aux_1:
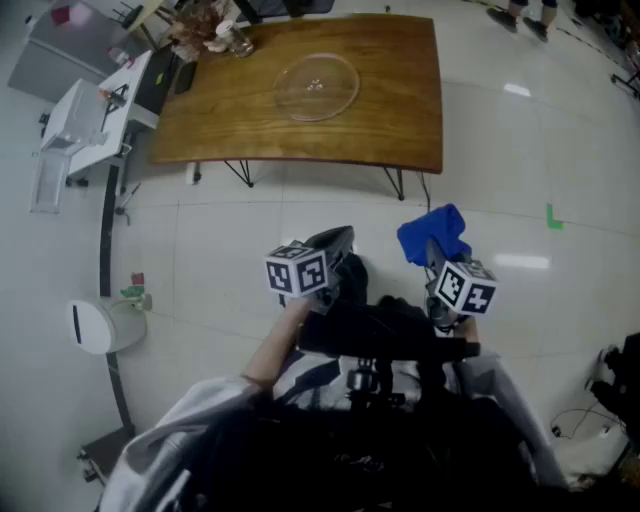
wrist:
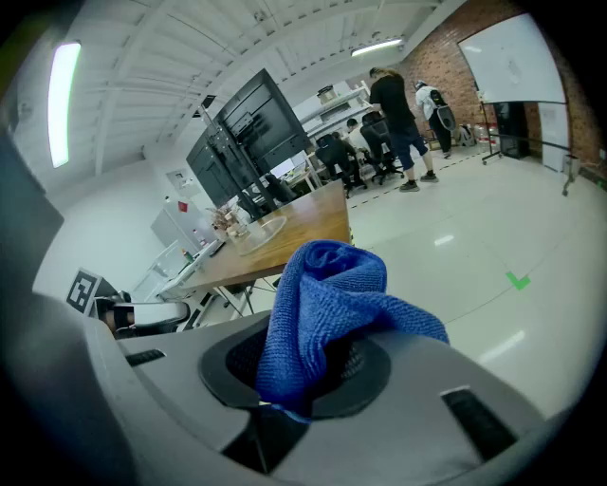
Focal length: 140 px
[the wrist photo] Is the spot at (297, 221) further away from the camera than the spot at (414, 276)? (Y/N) N
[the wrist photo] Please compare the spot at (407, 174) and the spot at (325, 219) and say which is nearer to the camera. spot at (325, 219)
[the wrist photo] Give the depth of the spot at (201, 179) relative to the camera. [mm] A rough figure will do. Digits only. 1246
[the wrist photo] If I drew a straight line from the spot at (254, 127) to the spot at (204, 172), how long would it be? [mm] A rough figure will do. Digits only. 706
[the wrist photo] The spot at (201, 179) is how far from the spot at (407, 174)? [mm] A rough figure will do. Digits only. 2373
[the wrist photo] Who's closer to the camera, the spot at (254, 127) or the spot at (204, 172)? spot at (254, 127)
